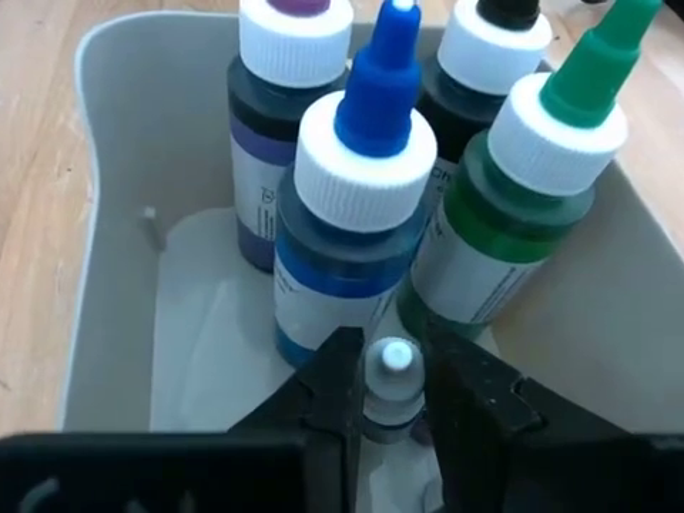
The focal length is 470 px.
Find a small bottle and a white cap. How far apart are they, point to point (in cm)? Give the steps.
Small bottle: pixel (520, 193), depth ≈ 10.5 cm
White cap: pixel (555, 156), depth ≈ 9.5 cm
Gap in the image plane ≈ 0.7 cm
Depth gap = 10.5 − 9.5 = 1.0 cm
Straight-line distance = √(gap in the image plane² + depth gap²) = √(0.7² + 1.0²) = 1.2 cm
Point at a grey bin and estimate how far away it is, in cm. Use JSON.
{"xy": [612, 329], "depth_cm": 12.1}
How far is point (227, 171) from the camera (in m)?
0.177
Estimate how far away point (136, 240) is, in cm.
15.3
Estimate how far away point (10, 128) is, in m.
0.205
